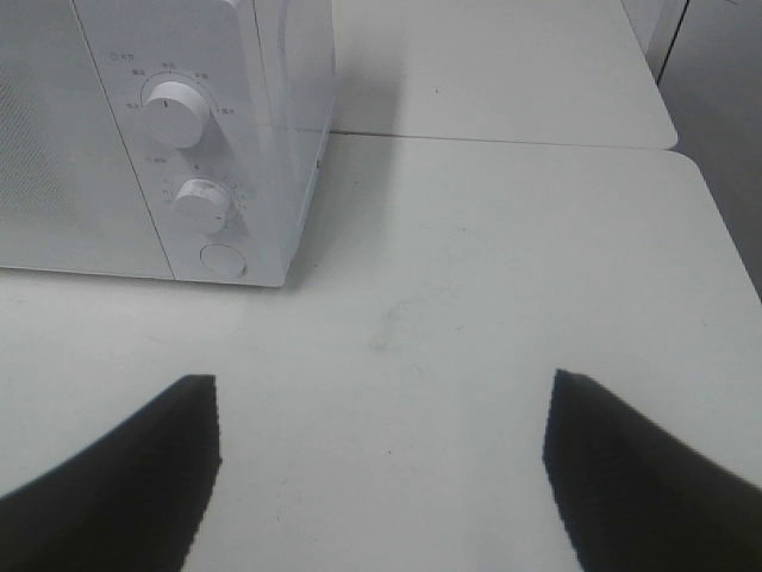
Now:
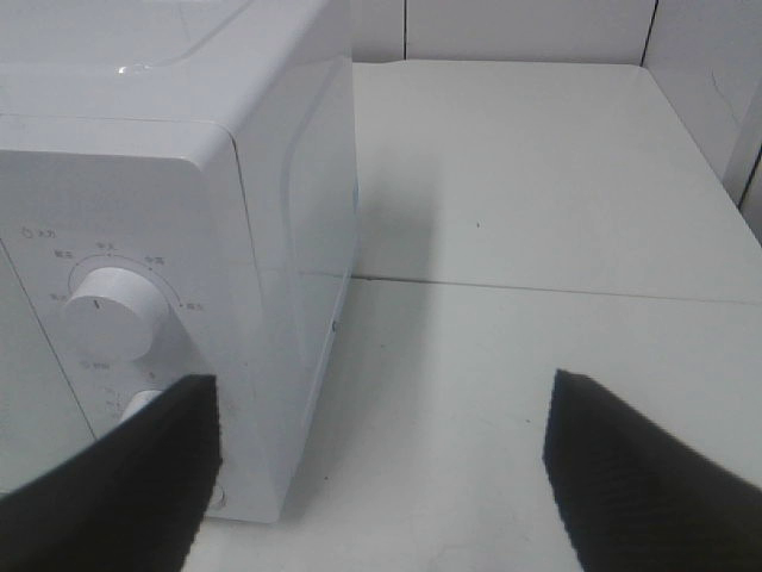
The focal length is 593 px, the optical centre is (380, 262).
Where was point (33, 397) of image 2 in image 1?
[109, 188]
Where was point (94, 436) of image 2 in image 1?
[152, 220]
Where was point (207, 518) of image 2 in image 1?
[234, 286]
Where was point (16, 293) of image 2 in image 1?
[102, 103]
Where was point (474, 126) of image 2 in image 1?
[438, 6]
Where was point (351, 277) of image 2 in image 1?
[330, 131]
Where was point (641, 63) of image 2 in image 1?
out of view
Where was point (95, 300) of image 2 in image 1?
[165, 101]
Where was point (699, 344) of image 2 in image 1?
[601, 179]
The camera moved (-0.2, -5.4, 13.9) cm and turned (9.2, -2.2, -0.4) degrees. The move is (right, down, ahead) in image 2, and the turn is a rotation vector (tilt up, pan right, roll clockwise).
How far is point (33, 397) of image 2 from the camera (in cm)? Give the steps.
Same point in image 1: (109, 188)
Lens distortion: small
With the camera's turn undone = (109, 188) rotated by (-9.2, 2.2, 0.4) degrees = (138, 282)
Disparity in y = 282 − 397 = -115 px
Pixels from centre = 282 − 262 = 20 px
Depth = (focal length × move down − pixels from centre × move ahead) ÷ disparity = (593 × (-5.4) − 20 × 13.9) ÷ (-115) = (-3202.2 − 278) ÷ (-115) = -3480.2 ÷ (-115) = 30.3 cm
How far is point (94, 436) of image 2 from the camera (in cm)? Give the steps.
Same point in image 1: (152, 220)
Lens distortion: small
With the camera's turn undone = (152, 220) rotated by (-9.2, 2.2, 0.4) degrees = (177, 314)
Disparity in y = 314 − 436 = -122 px
Pixels from centre = 314 − 262 = 52 px
Depth = (focal length × move down − pixels from centre × move ahead) ÷ disparity = (593 × (-5.4) − 52 × 13.9) ÷ (-122) = (-3202.2 − 722.8) ÷ (-122) = -3925 ÷ (-122) = 32.2 cm
